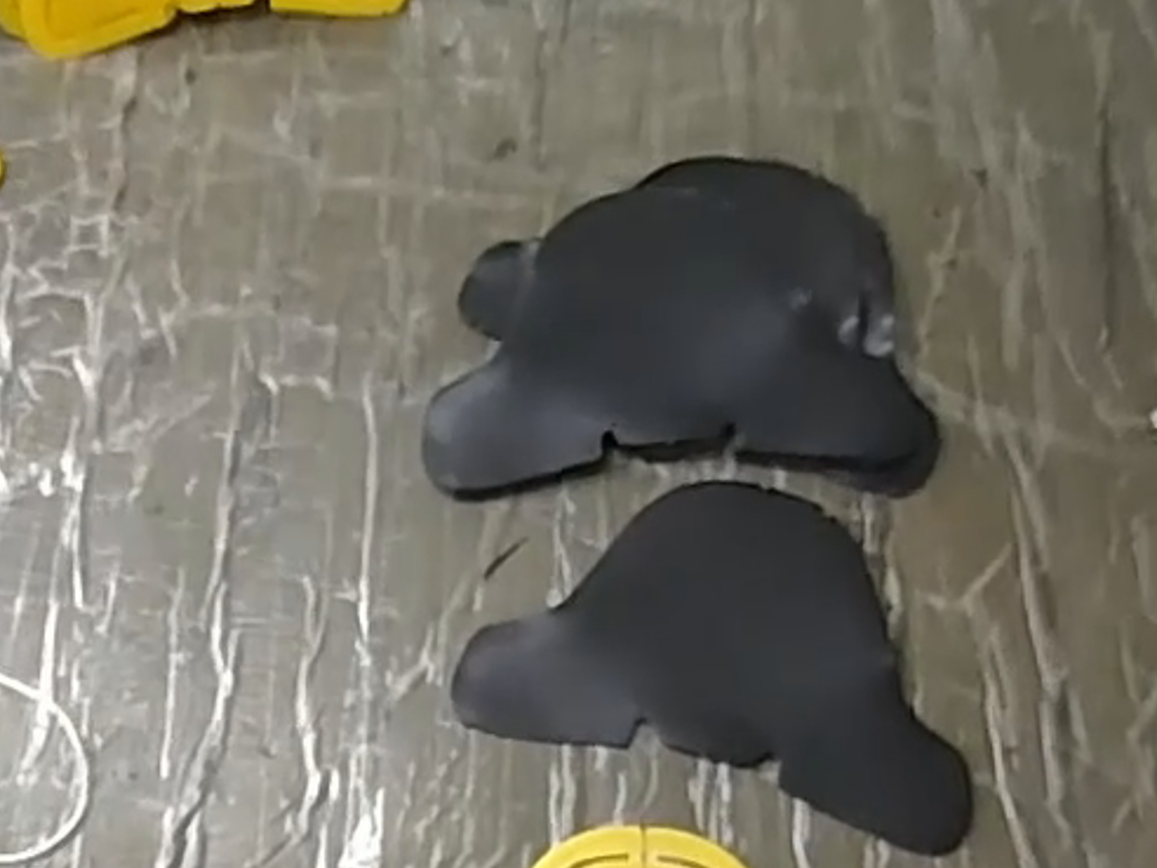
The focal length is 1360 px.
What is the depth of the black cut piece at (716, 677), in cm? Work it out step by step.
Edges: (455, 664), (974, 808)
True span: about 15.6 cm
Apparent span = sqrt((974 - 455)^2 + (808 - 664)^2) = 539 px
Depth = focal length * true span / apparent span = 1360 * 15.6 / 539 = 39.4 cm
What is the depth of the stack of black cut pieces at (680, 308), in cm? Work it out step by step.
Edges: (420, 444), (939, 437)
True span: about 16.0 cm
Apparent span = sqrt((939 - 420)^2 + (444 - 437)^2) = 519 px
Depth = focal length * true span / apparent span = 1360 * 16.0 / 519 = 41.9 cm
